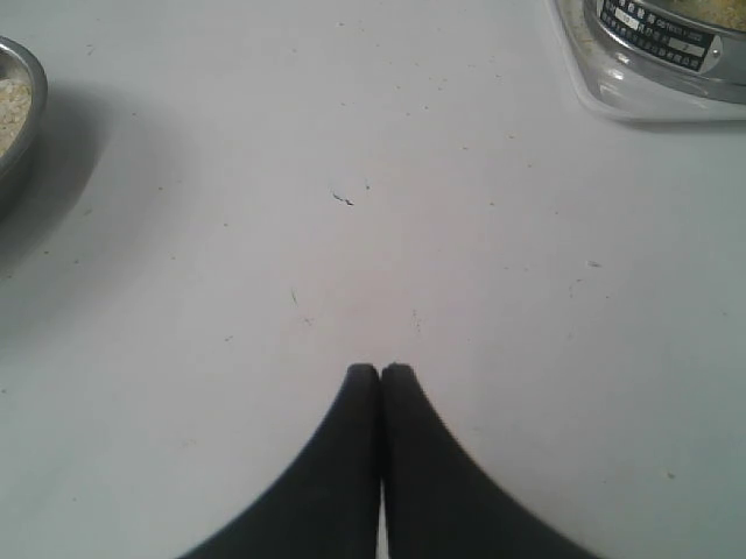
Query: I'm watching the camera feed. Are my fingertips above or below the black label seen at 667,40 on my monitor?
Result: In the frame, the fingertips are below the black label seen at 667,40.
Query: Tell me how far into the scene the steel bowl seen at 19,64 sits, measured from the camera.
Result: From the lens, the steel bowl seen at 19,64 is about 0.36 m away.
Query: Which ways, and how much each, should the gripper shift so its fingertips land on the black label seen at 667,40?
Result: Measured from the fingertips in the gripper frame, the black label seen at 667,40 lies 0.18 m right, 0.07 m up and 0.27 m forward.
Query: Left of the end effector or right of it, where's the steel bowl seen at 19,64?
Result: In this image, the steel bowl seen at 19,64 sits on the gripper's left.
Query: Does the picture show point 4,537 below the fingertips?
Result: Yes.
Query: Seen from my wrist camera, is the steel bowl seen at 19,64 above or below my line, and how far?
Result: In gripper coordinates, the vertical delta from the gripper's pointing axis to the steel bowl seen at 19,64 is 0.06 m up.
